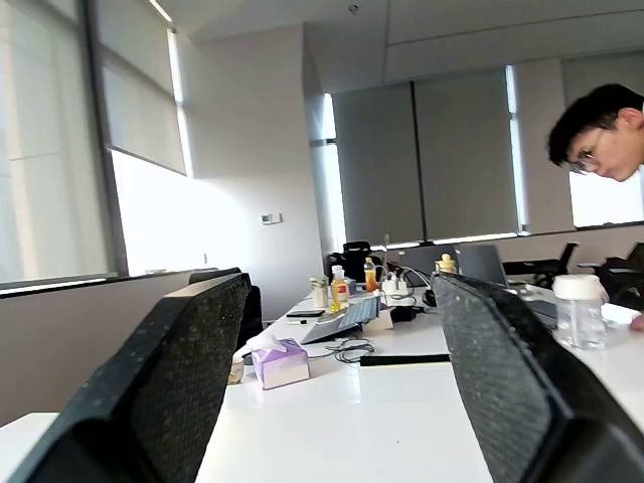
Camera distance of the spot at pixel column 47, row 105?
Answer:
Approximately 138.1cm.
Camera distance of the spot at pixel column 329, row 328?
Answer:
Approximately 90.3cm.
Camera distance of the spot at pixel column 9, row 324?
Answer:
Approximately 100.7cm.
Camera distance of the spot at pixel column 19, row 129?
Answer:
Approximately 125.1cm.
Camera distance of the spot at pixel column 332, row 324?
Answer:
Approximately 94.5cm.
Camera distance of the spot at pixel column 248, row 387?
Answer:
Approximately 60.4cm.
